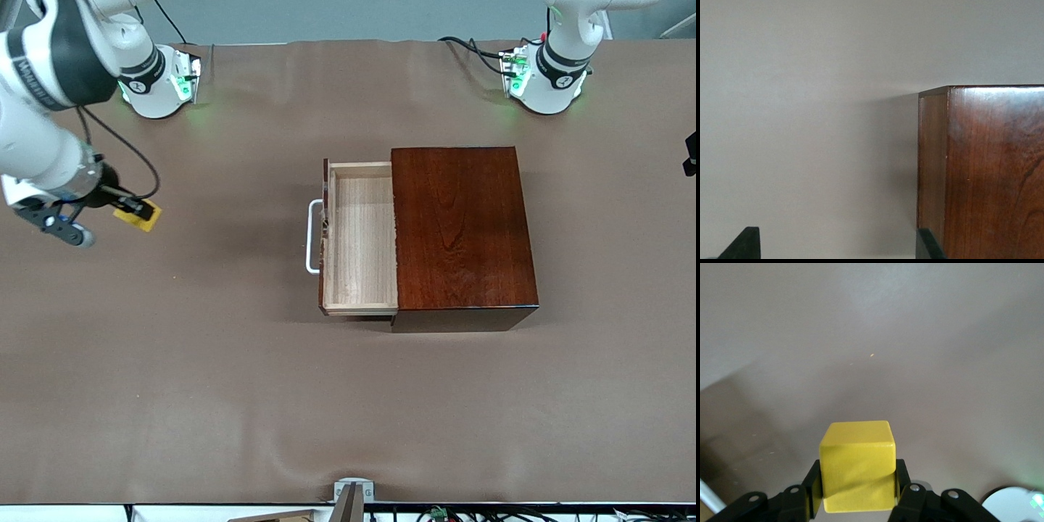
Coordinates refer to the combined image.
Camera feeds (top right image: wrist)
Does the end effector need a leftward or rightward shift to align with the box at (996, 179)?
Right!
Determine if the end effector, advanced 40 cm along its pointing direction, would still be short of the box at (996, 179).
no
